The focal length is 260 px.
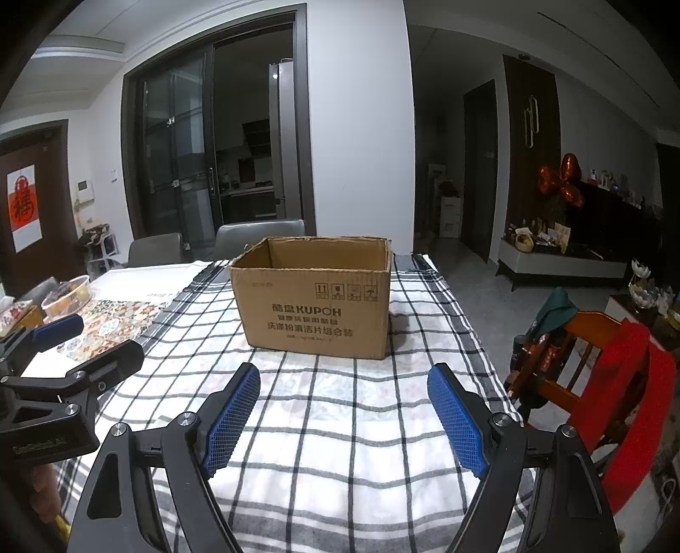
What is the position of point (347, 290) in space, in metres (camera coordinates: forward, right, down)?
(0.337, 0.005, -0.004)

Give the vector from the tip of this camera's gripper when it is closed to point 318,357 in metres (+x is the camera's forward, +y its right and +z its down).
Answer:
(0.277, -0.041, 0.065)

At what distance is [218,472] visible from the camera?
0.725 ft

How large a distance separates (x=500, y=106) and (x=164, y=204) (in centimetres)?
315.1

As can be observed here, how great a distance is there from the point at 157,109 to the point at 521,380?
2.45 m

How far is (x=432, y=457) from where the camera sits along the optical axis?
238 mm

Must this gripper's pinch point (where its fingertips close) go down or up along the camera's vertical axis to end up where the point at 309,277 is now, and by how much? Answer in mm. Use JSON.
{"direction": "up", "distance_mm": 57}

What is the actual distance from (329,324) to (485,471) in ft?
1.05

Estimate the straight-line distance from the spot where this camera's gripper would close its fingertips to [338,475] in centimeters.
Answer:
18.6

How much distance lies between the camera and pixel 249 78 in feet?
8.65

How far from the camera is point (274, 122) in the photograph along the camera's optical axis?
57.49 inches

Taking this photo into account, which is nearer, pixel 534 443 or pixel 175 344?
pixel 534 443

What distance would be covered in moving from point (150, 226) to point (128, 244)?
0.26 metres

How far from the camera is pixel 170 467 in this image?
53 millimetres

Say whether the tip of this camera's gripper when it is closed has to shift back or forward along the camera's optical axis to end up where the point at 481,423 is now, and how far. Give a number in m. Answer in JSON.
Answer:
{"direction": "back", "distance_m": 0.053}

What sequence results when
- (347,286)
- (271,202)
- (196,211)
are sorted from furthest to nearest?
(271,202)
(196,211)
(347,286)

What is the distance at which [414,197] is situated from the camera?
1.42 meters

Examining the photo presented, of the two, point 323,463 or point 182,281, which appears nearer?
point 323,463

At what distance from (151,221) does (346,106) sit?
1712mm

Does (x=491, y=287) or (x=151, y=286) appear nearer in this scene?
(x=151, y=286)

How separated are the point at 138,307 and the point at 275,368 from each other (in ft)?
1.69

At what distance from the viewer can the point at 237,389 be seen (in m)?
0.10

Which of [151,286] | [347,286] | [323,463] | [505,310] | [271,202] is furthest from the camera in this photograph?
[271,202]

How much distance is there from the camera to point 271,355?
1.348 ft

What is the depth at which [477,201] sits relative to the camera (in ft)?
9.11

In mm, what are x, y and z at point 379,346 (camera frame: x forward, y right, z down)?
(377, 52, 77)

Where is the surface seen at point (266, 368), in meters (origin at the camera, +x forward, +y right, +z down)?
(0.384, -0.121, 0.117)
